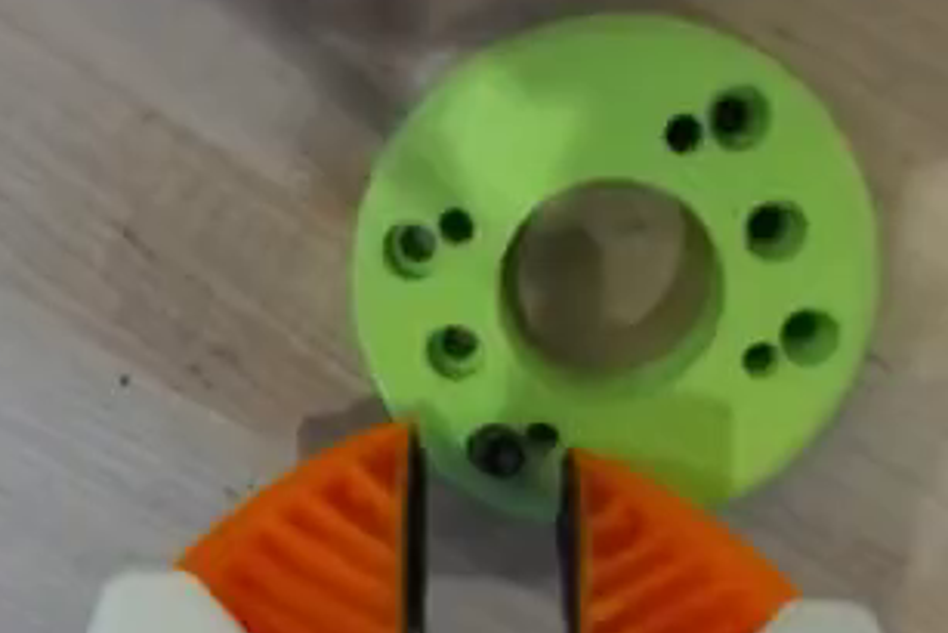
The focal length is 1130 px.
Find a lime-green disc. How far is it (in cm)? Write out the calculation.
Location: (612, 100)
Endpoints: (352, 280), (876, 243)
Apparent size = sqrt((876 - 352)^2 + (280 - 243)^2) = 525 px
True size ≈ 8.9 cm
Depth = focal length * true size / apparent size = 1130 * 8.9 / 525 = 19.2 cm
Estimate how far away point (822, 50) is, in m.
0.200
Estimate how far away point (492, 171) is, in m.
0.190
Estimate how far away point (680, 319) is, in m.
0.206
